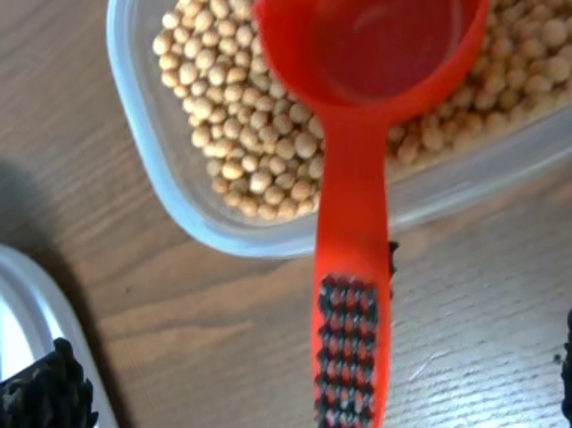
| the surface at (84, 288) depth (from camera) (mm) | 281 |
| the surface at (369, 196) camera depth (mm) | 123 |
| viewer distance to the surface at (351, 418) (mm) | 124 |
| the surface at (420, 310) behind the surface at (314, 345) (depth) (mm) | 69 |
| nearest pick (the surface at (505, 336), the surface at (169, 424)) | surface at (505, 336) |
